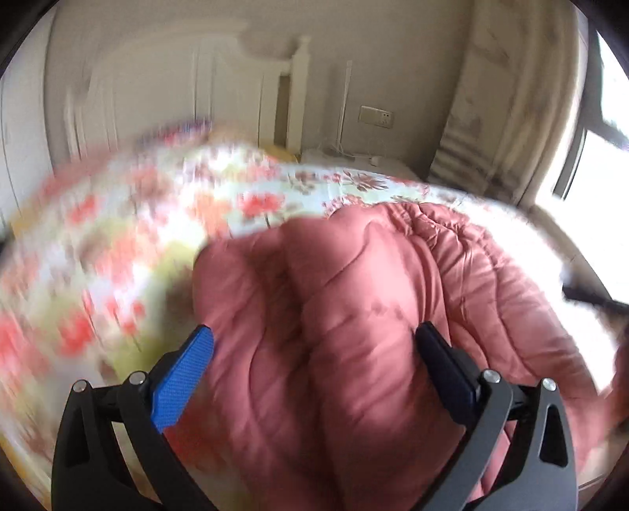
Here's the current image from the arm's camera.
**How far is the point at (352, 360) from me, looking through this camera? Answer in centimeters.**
Roughly 8.8 cm from the viewpoint.

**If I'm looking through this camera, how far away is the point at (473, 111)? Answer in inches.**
26.8 in from the camera.

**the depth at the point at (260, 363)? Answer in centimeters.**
It's about 10.4 cm away.

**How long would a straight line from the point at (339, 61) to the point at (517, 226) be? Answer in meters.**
They're about 0.971 m apart.

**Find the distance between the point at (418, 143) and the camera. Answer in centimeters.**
Close to 108.0 cm.

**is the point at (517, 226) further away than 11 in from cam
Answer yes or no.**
Yes

